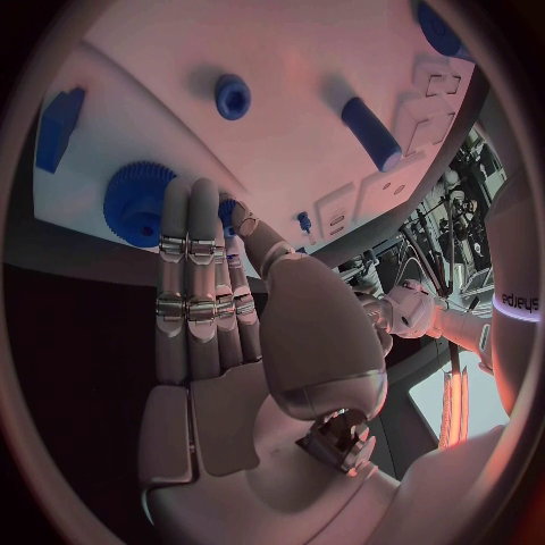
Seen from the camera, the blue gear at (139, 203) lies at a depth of 0.065 m.
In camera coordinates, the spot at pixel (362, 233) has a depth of 0.344 m.
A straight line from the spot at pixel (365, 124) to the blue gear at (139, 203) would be 0.129 m long.
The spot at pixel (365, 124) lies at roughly 0.057 m from the camera.
